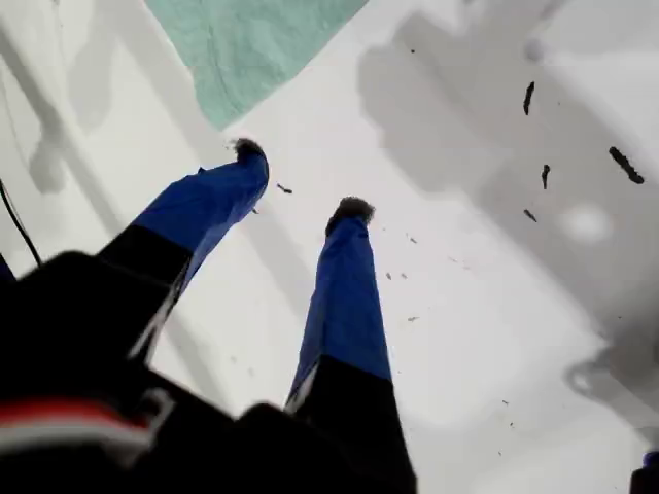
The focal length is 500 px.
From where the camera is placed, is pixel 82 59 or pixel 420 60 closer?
pixel 420 60

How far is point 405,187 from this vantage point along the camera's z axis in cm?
21.6

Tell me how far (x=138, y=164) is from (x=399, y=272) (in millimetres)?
191

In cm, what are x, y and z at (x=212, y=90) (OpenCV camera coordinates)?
(-5.8, -8.1, 26.0)

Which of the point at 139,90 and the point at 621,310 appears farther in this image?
the point at 139,90

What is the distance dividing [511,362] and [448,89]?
0.119 metres

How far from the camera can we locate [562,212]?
0.601ft

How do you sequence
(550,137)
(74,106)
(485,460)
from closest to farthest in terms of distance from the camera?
(550,137) → (485,460) → (74,106)

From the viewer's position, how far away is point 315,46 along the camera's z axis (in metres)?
0.214

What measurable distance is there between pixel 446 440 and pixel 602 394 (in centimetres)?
8.7

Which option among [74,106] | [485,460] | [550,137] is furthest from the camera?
[74,106]

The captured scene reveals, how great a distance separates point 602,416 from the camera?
0.206m

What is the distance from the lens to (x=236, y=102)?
0.831ft

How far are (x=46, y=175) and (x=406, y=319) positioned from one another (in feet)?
1.078

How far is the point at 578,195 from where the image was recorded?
6.99 inches

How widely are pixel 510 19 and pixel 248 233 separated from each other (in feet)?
0.566

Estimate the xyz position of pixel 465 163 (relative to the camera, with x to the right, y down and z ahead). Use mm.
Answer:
(54, -33, 196)

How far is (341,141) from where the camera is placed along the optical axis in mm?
226

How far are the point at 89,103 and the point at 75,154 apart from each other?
5.2cm

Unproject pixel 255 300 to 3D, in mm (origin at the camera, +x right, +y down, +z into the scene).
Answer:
(-43, 32, 307)

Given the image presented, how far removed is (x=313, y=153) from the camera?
0.779 ft

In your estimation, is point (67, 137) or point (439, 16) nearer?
point (439, 16)

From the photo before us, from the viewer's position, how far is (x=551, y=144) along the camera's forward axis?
0.176 m
